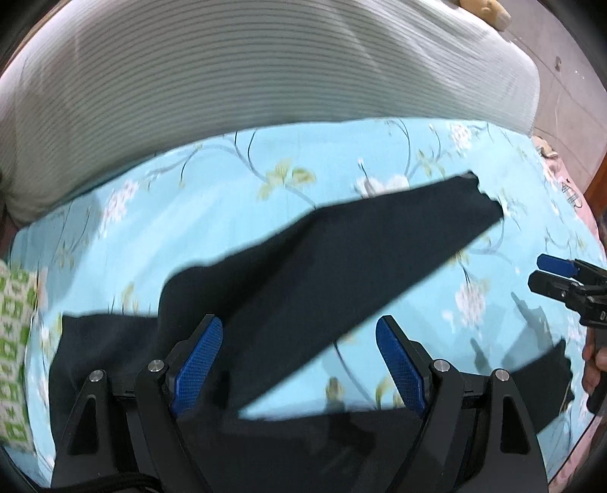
### I'd like to know the distance between the striped bolster at (266,76) and the dark pants at (342,258). No need to be exact. Write numbers in words.
twenty-eight centimetres

### I'd like to know the distance between the spot at pixel (386,239) and the bed at (266,212). No need to be exact. Write numbers in words.
fifteen centimetres

### I'd like to know the distance between the spot at pixel (279,223) and the spot at pixel (155,159). No need to be exact. Write numbers in words.
twenty-four centimetres

### I'd like to know the distance between the spot at pixel (111,197) and the spot at pixel (452,235). No need to be exact. Write numbers in words.
fifty-one centimetres

